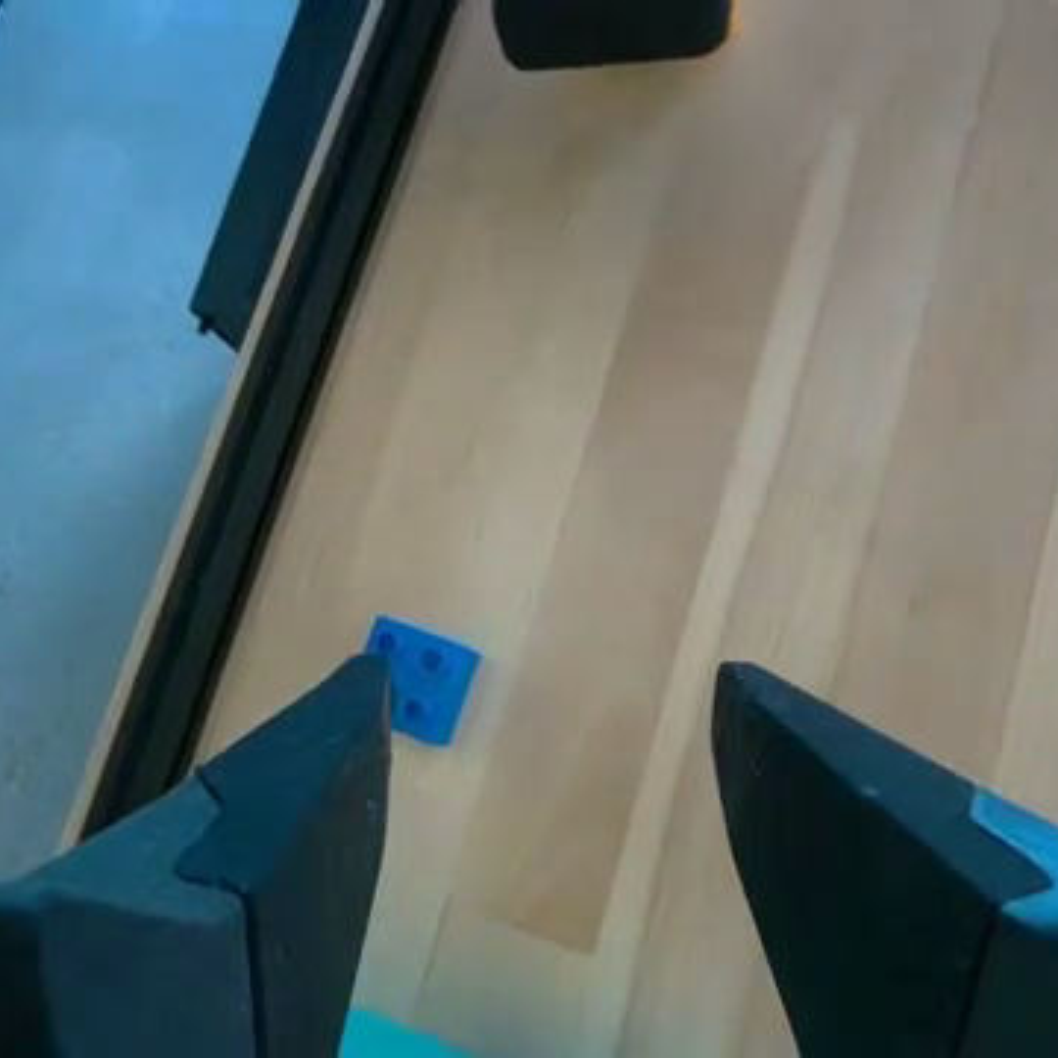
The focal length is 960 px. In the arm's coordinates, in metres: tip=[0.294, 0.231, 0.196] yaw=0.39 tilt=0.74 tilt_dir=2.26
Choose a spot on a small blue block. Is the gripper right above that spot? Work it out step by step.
Small blue block: pixel (433, 662)
Spot straight below the gripper: (674, 820)
Gap right in the image ≈ -0.069 m
Gap up in the image ≈ 0.047 m
Image right, in the arm's axes = (cos(yaw), sin(yaw)) = (cos(0.39), sin(0.39)) = (0.925, 0.380)
Image up, in the arm's axes = (-sin(yaw), cos(yaw)) = (-0.380, 0.925)
Move = gap right × image right + gap up × image up = -0.069 × (0.925, 0.380) + 0.047 × (-0.380, 0.925) = (-0.082, 0.017) m
New position = tip + move = (0.294, 0.231) + (-0.082, 0.017) = (0.212, 0.248) m
Distance to move = √((-0.082)² + 0.017²) = 0.084 m
Lined up (within 0.02 m)? 0.084 ≥ 0.02, so no
